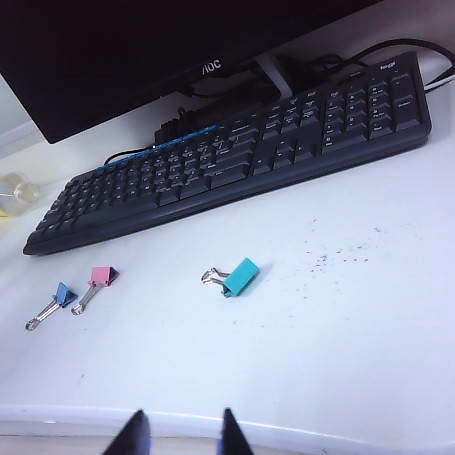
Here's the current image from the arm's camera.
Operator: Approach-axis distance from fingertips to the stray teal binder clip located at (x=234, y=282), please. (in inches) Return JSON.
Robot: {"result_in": 6.9}
